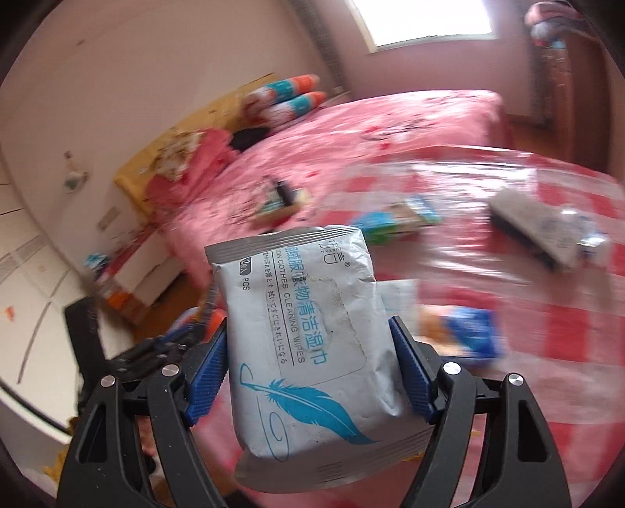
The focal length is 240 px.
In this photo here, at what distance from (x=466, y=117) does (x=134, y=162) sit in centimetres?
226.8

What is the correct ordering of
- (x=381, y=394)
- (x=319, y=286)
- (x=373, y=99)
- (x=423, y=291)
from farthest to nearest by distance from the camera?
(x=373, y=99), (x=423, y=291), (x=319, y=286), (x=381, y=394)

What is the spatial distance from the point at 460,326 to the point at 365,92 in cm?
304.9

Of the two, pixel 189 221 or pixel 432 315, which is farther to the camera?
pixel 189 221

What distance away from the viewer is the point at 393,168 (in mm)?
436

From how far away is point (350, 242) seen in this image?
12.8 centimetres

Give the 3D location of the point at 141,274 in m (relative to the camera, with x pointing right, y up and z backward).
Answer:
(-1.294, -0.116, -1.462)

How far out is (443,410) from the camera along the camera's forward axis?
5.4 centimetres

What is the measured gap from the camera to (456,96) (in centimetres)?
97.3

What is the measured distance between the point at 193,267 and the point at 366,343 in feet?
3.020

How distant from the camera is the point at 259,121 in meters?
1.843

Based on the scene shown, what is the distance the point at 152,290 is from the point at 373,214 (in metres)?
1.883

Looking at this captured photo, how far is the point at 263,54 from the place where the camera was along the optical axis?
190.5 centimetres

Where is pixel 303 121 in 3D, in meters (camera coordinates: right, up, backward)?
(-0.094, 1.134, -1.764)

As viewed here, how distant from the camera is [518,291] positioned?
17.6cm

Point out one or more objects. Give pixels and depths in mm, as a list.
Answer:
- grey wet wipes pack (308,332): 97 mm
- blue snack pack (468,332): 162 mm

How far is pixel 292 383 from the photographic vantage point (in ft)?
0.276

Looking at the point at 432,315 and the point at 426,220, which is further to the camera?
the point at 426,220
